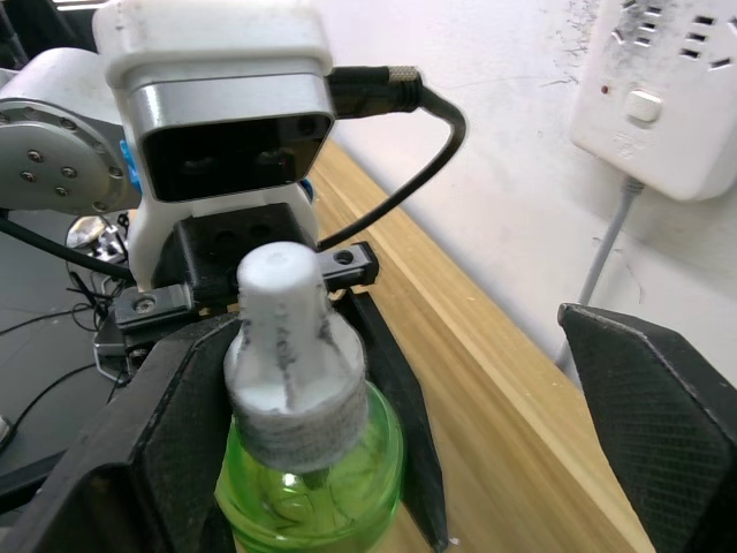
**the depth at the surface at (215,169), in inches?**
The estimated depth of the surface at (215,169) from the camera is 4.2 in.

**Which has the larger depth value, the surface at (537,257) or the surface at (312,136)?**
Of the surface at (537,257) and the surface at (312,136), the more remote from the camera is the surface at (537,257).

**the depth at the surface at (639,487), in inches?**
From the lens, the surface at (639,487) is about 2.8 in away.

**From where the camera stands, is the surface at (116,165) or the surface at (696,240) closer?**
When the surface at (116,165) and the surface at (696,240) are compared by distance to the camera, the closer is the surface at (116,165).

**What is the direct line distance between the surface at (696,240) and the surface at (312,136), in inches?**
The estimated distance from the surface at (312,136) to the surface at (696,240) is 9.1 in.

